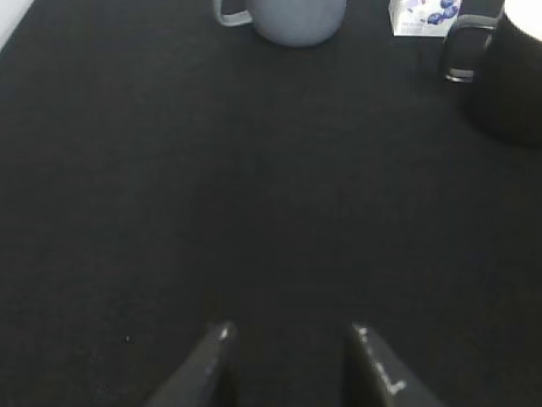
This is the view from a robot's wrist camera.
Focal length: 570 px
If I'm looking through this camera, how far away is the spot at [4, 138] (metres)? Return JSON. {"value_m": 0.425}
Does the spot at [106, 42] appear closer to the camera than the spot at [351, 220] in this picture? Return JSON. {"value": false}
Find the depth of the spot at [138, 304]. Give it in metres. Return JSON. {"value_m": 0.330}
